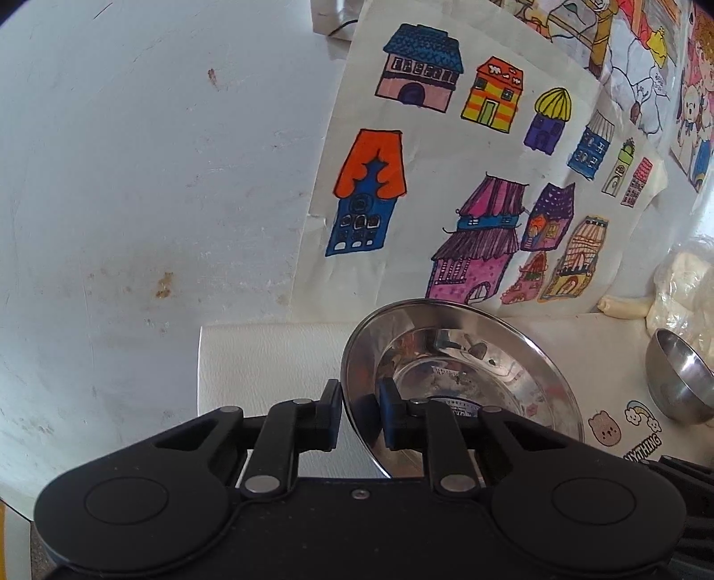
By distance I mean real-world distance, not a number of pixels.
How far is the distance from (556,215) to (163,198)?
282 mm

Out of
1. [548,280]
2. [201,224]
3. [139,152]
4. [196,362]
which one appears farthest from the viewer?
[548,280]

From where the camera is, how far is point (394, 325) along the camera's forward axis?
195mm

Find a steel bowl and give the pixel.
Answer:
[682,379]

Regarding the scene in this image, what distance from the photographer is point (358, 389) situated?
150 millimetres

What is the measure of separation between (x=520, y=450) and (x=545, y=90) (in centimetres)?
22.1

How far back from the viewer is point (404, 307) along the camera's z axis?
0.657 ft

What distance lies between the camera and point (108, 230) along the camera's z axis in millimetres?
144

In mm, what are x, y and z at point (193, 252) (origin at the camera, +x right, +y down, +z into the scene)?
(-95, -31, 171)

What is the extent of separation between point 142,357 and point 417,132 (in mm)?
234

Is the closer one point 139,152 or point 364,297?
point 139,152

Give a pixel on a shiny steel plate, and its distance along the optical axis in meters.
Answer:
[451, 370], 0.196 meters

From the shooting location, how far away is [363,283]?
0.222 m

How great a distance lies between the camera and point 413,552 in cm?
4.3

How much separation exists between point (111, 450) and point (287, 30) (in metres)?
0.395

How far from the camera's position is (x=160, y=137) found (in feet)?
0.415

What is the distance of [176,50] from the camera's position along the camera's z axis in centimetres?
10.2

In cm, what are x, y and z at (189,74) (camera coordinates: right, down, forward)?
(-8.0, -10.9, 11.2)

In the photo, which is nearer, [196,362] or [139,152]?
[139,152]
